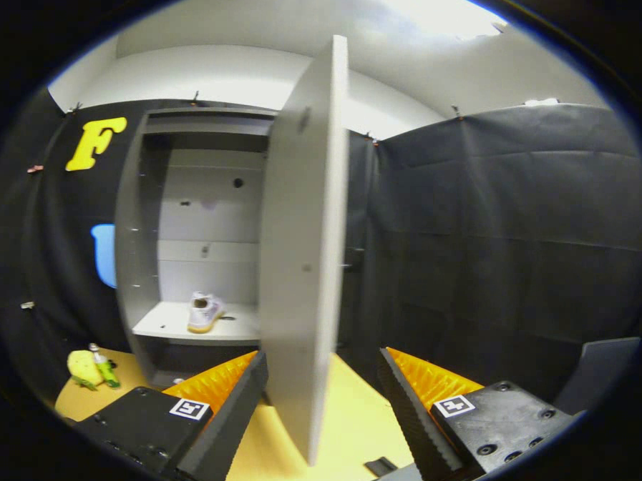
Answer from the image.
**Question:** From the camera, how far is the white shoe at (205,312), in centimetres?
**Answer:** 53 centimetres.

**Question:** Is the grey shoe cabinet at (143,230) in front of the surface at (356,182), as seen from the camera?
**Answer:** Yes.

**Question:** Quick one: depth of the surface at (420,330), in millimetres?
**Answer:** 866 millimetres.

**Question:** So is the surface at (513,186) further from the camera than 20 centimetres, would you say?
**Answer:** Yes.

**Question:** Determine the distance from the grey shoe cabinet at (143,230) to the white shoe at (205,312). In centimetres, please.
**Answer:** 32 centimetres.

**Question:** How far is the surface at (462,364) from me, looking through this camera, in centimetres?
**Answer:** 65 centimetres.

